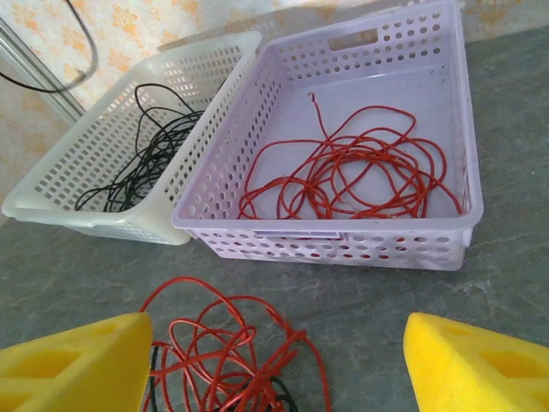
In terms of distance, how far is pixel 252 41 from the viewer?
465 millimetres

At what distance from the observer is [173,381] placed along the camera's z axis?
298 millimetres

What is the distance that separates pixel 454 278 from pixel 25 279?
0.55 m

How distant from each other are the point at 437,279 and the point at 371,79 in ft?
1.03

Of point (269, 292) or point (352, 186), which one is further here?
point (352, 186)

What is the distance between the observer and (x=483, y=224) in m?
0.29

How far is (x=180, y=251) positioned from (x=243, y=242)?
12.0 cm

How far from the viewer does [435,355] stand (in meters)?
0.08

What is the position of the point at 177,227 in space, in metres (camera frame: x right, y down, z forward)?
(-0.090, 0.021, 0.301)

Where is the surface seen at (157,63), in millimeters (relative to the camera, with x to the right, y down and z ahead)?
(-208, -240, 575)

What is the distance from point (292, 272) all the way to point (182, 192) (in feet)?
0.45

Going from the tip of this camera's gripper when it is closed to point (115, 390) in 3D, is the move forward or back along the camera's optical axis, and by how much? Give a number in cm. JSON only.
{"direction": "back", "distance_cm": 2.0}

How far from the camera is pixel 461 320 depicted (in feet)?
0.81

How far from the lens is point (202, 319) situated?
12.93 inches

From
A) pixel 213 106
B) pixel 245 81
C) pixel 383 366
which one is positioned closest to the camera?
pixel 383 366

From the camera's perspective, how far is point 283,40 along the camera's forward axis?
48.2 cm

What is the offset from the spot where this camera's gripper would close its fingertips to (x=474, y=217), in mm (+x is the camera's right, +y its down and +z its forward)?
(121, -26, 112)

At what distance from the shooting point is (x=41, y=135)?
750mm

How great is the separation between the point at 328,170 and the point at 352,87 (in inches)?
6.52

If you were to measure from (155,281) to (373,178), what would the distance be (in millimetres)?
271

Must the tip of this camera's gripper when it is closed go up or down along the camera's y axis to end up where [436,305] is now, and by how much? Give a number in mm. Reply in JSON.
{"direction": "down", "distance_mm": 44}

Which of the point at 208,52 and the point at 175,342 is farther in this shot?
the point at 208,52

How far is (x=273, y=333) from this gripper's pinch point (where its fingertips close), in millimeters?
215

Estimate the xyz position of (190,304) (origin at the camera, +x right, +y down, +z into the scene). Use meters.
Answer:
(-0.091, 0.104, 0.346)

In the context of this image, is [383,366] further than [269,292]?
No

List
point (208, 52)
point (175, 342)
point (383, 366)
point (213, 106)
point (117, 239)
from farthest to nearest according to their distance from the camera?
point (208, 52)
point (117, 239)
point (213, 106)
point (175, 342)
point (383, 366)

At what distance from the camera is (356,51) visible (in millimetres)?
465
